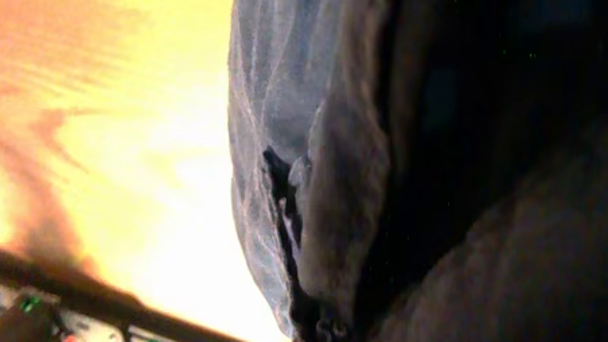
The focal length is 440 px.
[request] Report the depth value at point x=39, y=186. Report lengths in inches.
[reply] Point x=39, y=186 sits about 16 in away.
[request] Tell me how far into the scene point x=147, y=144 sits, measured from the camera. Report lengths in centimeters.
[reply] Maybe 32 cm.
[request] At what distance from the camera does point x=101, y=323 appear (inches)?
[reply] The camera is 16 in from point x=101, y=323.
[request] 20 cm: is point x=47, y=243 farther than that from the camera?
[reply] Yes
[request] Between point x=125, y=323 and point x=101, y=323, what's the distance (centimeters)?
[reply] Around 2 cm, point to point.
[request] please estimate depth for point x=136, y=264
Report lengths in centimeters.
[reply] It's 40 cm away.
